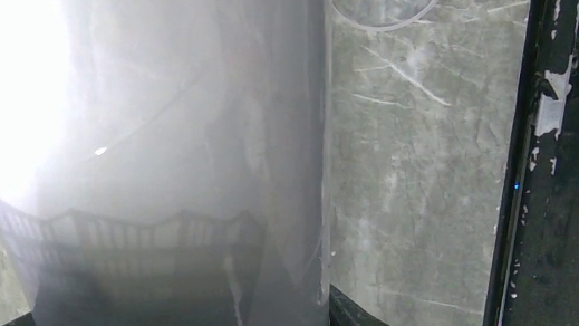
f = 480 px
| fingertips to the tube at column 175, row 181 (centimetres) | 8 |
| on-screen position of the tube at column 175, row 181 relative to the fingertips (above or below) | above |
